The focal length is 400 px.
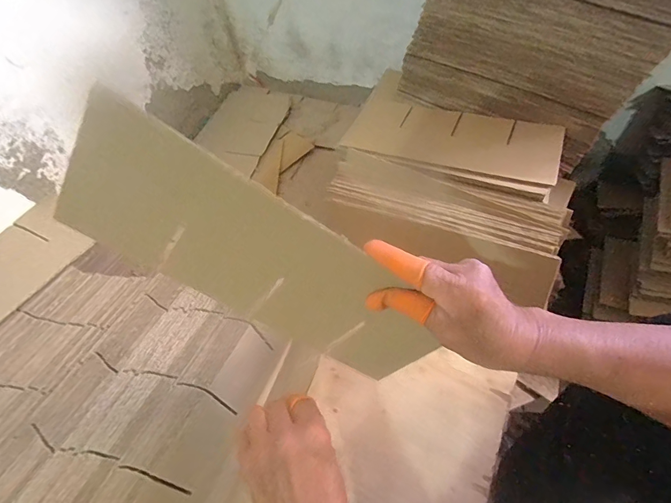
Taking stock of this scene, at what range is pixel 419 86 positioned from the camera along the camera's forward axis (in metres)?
0.66

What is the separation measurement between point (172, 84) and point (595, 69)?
0.73m

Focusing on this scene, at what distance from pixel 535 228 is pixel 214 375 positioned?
0.42 metres

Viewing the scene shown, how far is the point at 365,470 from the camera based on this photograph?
1.512 ft

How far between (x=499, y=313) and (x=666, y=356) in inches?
5.08

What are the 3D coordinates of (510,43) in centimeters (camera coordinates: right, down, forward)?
(25.1, -29.8, 55.3)

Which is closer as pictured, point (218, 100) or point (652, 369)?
point (652, 369)

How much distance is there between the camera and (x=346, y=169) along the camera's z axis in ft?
1.95

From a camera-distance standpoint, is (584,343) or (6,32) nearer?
(584,343)

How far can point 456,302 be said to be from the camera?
26.5 centimetres

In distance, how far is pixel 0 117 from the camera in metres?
0.59

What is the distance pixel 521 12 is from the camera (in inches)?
20.59

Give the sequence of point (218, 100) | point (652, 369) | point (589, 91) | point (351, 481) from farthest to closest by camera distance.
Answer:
point (218, 100) → point (589, 91) → point (351, 481) → point (652, 369)

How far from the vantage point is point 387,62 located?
2.659 feet

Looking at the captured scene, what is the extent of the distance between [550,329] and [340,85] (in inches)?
29.63

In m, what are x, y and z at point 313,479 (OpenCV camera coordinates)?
(-0.015, 0.166, 0.292)

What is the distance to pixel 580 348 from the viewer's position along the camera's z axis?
283 millimetres

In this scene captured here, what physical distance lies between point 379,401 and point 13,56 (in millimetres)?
681

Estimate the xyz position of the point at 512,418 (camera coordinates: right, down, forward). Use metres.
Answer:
(0.250, 0.235, 0.546)

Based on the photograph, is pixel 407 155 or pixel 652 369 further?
pixel 407 155

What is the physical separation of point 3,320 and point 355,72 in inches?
28.96

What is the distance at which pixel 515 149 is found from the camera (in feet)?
1.91

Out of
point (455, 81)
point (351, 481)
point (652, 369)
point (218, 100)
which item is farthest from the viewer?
point (218, 100)
